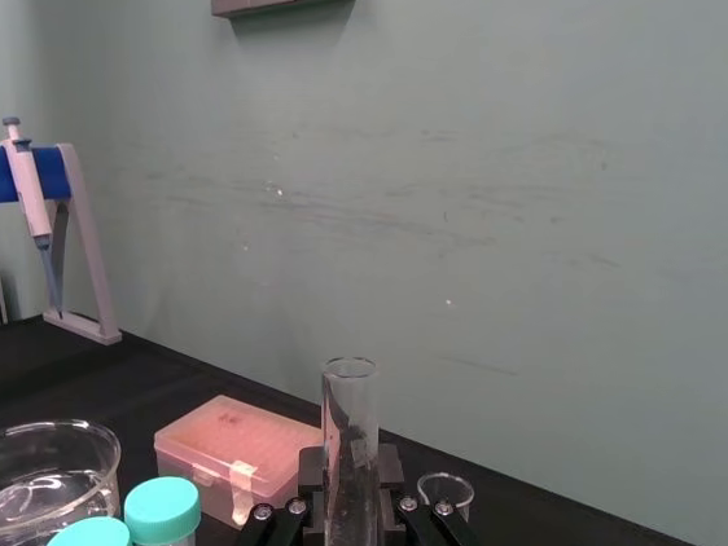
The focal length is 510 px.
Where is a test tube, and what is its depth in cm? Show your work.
Pixel: (346, 503)
Edges: (325, 462), (377, 461)
Apparent size = √((377 − 325)² + (462 − 461)²) = 52 px
True size ≈ 1.6 cm
Depth = focal length × true size / apparent size = 510 × 1.6 / 52 = 15.7 cm
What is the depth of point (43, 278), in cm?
147.7
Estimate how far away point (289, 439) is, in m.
0.411
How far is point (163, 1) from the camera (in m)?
0.958
